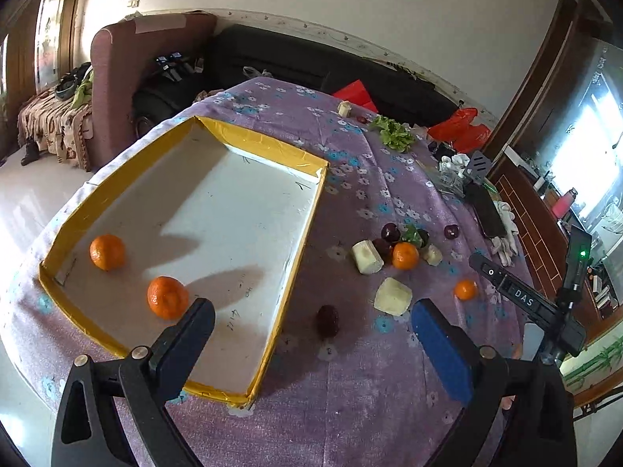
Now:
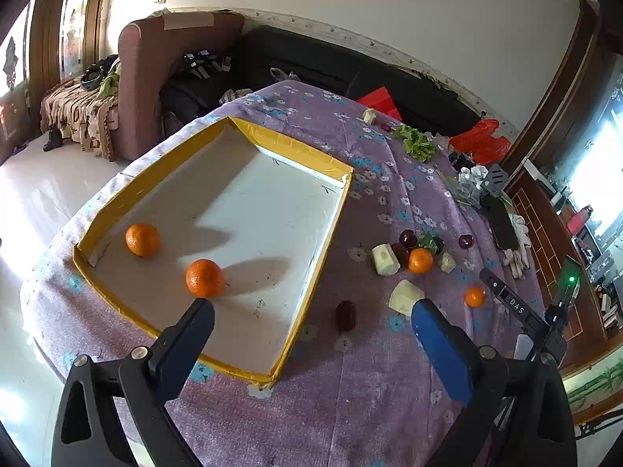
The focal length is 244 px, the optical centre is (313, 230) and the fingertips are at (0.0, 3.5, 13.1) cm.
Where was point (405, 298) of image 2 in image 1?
[392, 297]
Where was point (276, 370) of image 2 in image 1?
[253, 388]
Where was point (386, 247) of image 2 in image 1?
[368, 244]
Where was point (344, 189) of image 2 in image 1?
[320, 184]
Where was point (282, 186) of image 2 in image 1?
[253, 185]
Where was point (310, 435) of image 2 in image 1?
[299, 453]
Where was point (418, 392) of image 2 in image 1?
[414, 396]
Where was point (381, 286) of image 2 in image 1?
[365, 286]
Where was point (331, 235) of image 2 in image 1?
[306, 234]
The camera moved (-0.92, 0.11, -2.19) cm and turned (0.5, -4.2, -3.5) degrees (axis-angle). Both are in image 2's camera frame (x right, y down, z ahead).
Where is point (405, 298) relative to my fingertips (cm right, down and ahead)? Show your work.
Same point in image 1: (392, 297)
Lens distortion: small
Corrected for the turn = (392, 297) rotated by (-0.5, 4.2, 3.5) degrees = (408, 307)
Disparity in y = 307 - 298 = 9 px, too small to triangulate
Estimated depth: about 26.0 cm
Right of the camera: about 10.6 cm
Down from the camera: about 7.8 cm
Offset = (right, down, depth) - fingertips = (10.6, 7.8, 26.0) - (0.0, 3.5, 13.1) = (10.6, 4.3, 12.9) cm
Is that point where the fingertips would close? no
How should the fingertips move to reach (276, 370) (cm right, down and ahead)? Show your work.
Same point in image 1: (253, 388)
Lens distortion: too large to triangulate
Estimated depth: about 15.5 cm
Right of the camera: about -2.8 cm
Down from the camera: about 10.2 cm
Offset = (right, down, depth) - fingertips = (-2.8, 10.2, 15.5) - (0.0, 3.5, 13.1) = (-2.8, 6.7, 2.4) cm
Is that point where the fingertips would close? no
